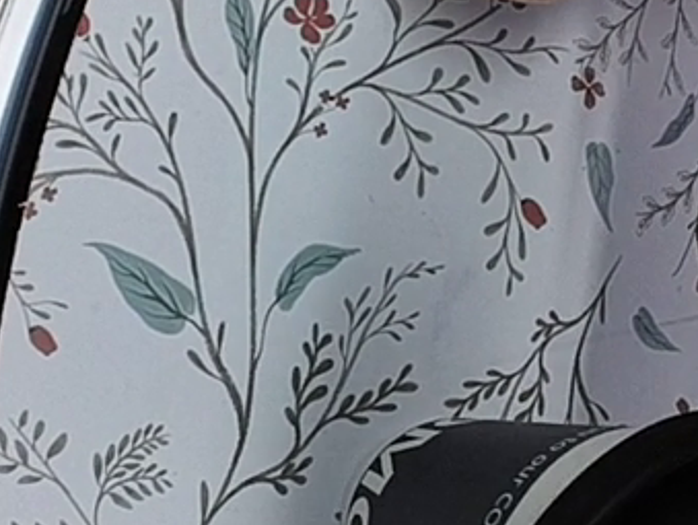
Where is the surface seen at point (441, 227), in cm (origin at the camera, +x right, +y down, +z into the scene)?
(2.9, -1.1, 21.5)

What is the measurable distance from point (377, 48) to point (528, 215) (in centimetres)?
7.3

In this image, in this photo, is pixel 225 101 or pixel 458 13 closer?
pixel 225 101

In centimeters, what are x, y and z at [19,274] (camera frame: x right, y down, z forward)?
(-8.9, 0.4, 17.5)

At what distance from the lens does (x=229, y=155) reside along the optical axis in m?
0.195

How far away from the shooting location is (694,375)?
0.247m

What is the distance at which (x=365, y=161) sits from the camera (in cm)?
20.8

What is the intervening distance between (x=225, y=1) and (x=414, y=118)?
0.225 ft

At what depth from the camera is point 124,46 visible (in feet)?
0.611

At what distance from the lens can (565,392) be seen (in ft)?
0.744

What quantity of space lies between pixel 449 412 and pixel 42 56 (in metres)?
0.160

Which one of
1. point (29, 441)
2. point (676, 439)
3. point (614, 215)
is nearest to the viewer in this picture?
point (676, 439)

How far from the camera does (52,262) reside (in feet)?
0.585

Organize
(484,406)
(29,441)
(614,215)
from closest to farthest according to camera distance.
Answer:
(29,441), (484,406), (614,215)

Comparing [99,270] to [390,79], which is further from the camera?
[390,79]

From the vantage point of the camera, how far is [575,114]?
9.23 inches

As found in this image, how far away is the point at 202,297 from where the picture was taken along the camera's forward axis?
191 millimetres

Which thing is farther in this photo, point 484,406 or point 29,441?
point 484,406

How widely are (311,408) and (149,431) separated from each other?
0.047 m

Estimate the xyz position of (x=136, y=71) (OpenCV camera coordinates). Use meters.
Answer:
(-0.061, -0.053, 0.187)

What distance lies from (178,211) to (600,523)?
5.34 inches

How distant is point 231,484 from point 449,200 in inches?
4.24

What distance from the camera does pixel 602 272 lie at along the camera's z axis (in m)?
0.235
